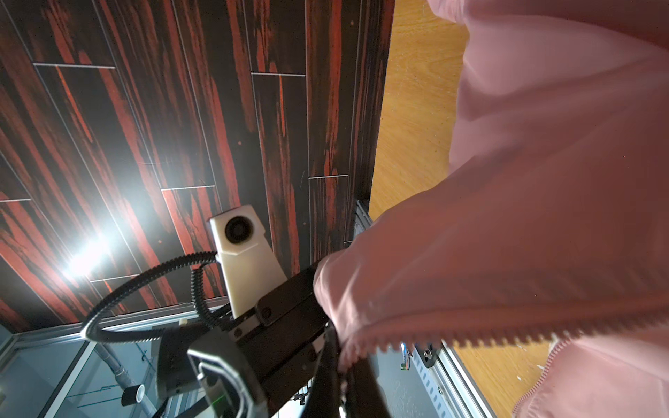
1. What depth does the camera see the spot at pixel column 144, row 193 at? (Unit: millimetres)
Estimated at 526 millimetres.
2. What depth does the camera see the spot at pixel column 164, row 140 at? (Unit: millimetres)
Estimated at 486 millimetres.
3. What depth does the camera see the spot at pixel column 379, row 37 at? (Unit: millimetres)
Estimated at 510 millimetres.
